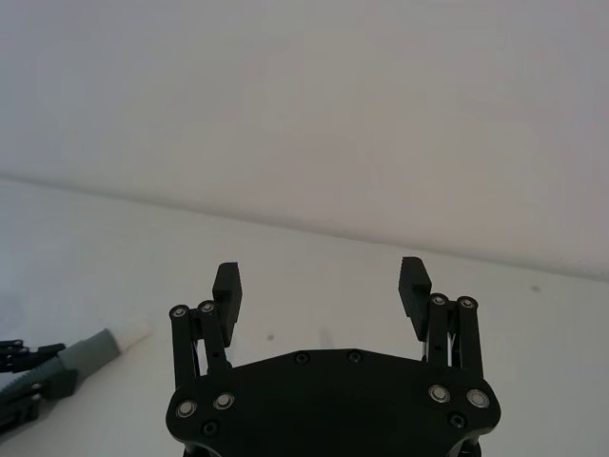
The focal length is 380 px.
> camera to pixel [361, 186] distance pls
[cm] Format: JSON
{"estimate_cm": 43.1}
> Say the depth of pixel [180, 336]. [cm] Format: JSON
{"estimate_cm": 13.9}
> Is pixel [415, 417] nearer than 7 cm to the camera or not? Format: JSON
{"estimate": false}
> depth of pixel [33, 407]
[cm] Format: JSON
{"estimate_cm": 23.6}
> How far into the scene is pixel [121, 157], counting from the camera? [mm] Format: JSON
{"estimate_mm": 514}
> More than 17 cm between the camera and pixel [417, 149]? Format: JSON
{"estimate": true}
